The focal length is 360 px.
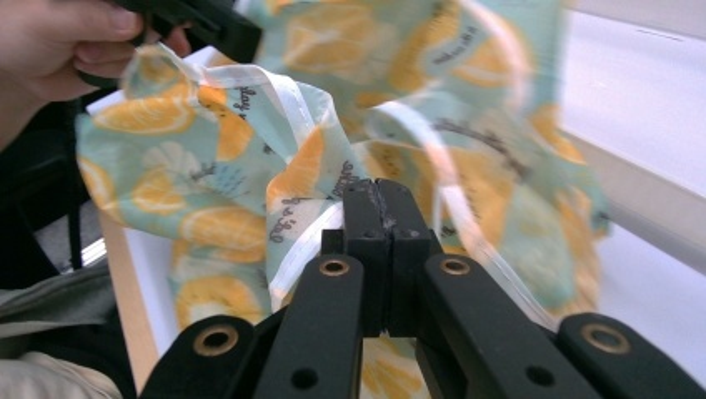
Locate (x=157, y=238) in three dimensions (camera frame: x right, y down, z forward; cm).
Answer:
(-16.3, 3.3, 30.2)

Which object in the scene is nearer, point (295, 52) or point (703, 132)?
point (295, 52)

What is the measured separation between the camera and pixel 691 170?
227 millimetres

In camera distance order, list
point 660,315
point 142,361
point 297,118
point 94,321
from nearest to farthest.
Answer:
point 297,118 → point 660,315 → point 142,361 → point 94,321

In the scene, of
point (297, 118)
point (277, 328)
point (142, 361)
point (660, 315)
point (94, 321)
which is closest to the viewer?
point (277, 328)

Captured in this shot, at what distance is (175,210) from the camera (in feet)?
0.551

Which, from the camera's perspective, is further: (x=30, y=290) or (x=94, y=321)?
(x=94, y=321)

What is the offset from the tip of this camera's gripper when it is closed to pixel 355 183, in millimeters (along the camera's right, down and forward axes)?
(-8, -12, 14)

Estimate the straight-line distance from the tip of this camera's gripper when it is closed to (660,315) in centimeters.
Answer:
17.3

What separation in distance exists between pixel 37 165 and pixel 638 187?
47.7cm

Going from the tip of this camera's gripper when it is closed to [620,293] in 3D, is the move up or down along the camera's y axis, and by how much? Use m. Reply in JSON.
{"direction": "down", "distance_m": 0.045}

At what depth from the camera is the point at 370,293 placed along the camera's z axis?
0.083 m

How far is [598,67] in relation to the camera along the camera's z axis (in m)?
0.308

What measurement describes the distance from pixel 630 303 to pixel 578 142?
3.79 inches

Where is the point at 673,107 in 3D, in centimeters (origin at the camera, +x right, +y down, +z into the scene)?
(23.5, -6.7, 26.3)

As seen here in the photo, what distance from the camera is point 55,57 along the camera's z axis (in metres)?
0.225

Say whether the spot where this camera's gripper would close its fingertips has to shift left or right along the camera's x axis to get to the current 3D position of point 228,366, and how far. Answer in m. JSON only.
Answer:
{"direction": "left", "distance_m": 0.027}

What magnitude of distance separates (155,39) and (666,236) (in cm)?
32.3

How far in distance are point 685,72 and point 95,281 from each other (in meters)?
0.585

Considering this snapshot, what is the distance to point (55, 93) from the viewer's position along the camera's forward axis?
254 millimetres

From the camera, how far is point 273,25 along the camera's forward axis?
191 mm

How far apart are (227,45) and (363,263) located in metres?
0.170

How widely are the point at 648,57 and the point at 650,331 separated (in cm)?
24.4

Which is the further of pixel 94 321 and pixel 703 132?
pixel 94 321

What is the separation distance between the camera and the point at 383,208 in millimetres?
98

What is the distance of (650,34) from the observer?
321mm

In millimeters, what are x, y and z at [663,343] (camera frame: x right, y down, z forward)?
(152, 71, 176)
